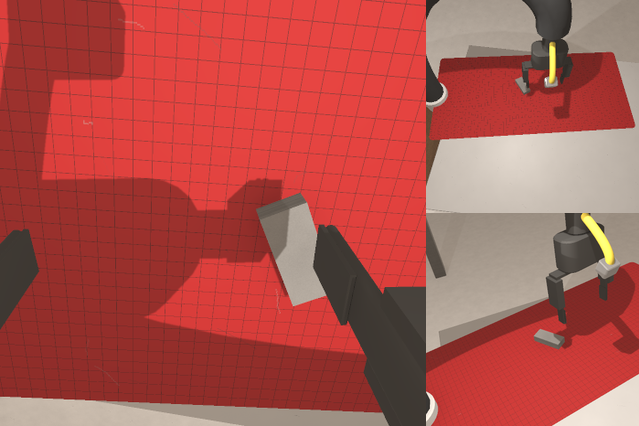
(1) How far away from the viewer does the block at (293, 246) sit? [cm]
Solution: Roughly 20.7 cm
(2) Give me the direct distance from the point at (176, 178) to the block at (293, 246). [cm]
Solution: Roughly 7.5 cm
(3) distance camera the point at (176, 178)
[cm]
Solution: Roughly 20.3 cm
